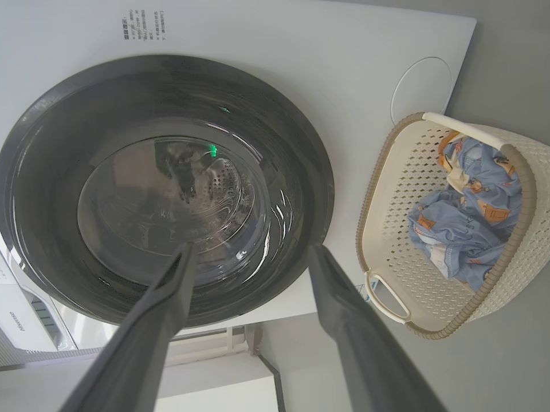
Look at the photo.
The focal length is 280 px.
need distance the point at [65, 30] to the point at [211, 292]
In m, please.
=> 0.449 metres
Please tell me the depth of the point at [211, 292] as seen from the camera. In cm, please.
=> 52.9 centimetres
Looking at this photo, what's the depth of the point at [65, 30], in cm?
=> 29.8 centimetres
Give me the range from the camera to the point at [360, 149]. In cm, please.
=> 48.9 centimetres
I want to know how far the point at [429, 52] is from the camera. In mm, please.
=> 452 millimetres
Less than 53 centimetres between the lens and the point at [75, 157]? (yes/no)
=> yes
